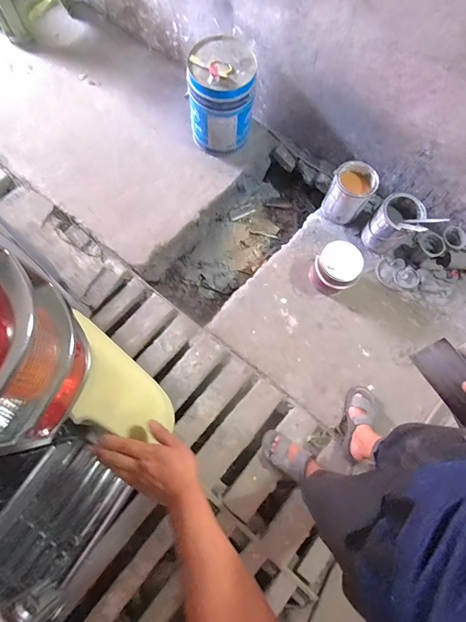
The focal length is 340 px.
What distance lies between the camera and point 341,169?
1.351 metres

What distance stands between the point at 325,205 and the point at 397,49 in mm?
572

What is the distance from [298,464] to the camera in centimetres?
112.5

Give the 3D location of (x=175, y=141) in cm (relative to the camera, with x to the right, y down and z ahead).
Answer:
(-26.7, -79.2, 158.0)

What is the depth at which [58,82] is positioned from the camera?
1.643 metres

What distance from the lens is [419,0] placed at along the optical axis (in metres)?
0.917

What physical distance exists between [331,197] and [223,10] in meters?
0.858

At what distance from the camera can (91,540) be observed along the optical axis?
62.4cm

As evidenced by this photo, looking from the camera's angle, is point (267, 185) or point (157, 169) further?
point (267, 185)

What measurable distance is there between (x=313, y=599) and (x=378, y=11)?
6.015 feet

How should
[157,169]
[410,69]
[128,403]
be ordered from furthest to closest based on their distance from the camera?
[157,169] > [410,69] > [128,403]

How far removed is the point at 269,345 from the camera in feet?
4.321

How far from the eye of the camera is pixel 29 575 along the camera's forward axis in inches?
21.11

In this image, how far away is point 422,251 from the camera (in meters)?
1.428

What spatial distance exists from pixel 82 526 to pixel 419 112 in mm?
1514

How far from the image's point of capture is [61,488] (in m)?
0.638

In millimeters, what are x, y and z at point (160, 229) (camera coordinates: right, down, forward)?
(-317, -357, 1487)

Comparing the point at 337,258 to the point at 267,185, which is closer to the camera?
the point at 337,258

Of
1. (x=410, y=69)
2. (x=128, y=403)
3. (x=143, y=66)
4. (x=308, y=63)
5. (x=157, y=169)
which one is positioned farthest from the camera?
(x=143, y=66)

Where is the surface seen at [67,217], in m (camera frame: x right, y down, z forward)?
(-0.734, -0.416, 1.497)

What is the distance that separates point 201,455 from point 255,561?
37.6 cm

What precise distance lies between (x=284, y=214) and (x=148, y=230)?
29.97 inches

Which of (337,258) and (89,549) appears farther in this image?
(337,258)
